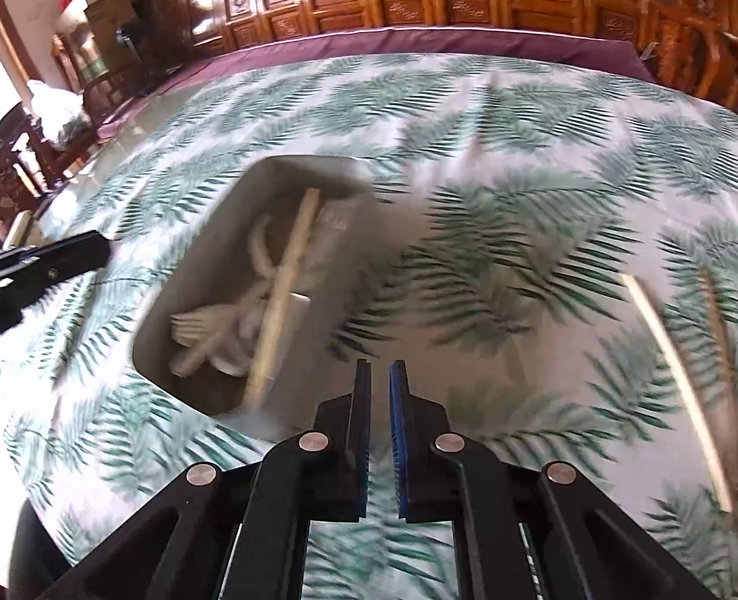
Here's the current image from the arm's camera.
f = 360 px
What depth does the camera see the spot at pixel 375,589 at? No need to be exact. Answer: 152mm
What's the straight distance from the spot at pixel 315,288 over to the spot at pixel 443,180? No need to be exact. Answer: 174mm
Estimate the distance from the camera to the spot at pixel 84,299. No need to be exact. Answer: 332mm
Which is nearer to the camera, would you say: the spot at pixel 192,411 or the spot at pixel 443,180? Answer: the spot at pixel 192,411
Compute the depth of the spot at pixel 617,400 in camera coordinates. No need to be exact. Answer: 177mm
